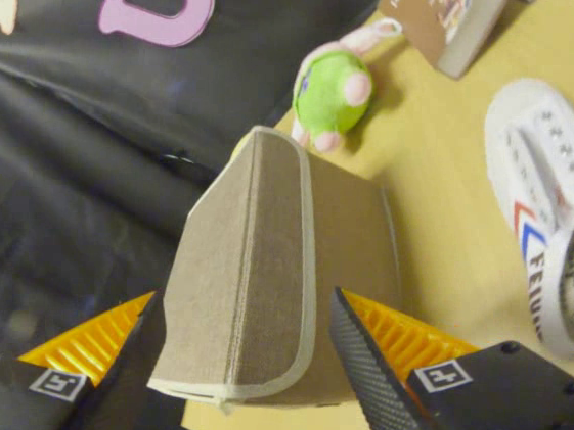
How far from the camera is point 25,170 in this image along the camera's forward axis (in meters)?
0.735

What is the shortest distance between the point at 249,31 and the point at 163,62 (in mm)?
266

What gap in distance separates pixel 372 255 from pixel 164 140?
2.878ft

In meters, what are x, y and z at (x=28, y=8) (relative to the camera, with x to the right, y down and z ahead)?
(-0.750, -0.666, 0.568)

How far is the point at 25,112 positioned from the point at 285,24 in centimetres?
84.0

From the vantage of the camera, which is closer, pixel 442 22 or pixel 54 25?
pixel 442 22

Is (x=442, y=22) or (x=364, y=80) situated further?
(x=364, y=80)

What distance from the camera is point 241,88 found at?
0.847m

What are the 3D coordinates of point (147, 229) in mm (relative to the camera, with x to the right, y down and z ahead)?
(-386, 55, 885)

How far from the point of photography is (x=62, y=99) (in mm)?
835

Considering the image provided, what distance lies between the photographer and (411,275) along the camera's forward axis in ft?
1.006

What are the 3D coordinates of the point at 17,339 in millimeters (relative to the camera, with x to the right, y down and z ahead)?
(-668, 415, 603)

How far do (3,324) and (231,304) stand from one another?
0.843 m

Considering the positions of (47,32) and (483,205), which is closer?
(483,205)

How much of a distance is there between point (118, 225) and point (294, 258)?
30.05 inches

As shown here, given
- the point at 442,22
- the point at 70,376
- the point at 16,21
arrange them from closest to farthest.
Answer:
1. the point at 70,376
2. the point at 442,22
3. the point at 16,21

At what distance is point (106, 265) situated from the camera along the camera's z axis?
79.7 centimetres

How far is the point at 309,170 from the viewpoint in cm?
30.1

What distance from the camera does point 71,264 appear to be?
75.0 centimetres

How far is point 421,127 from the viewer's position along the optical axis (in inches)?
14.32

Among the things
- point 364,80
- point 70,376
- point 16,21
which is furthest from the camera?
point 16,21

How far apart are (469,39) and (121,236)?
90.4 centimetres

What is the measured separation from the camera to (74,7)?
23.59 inches
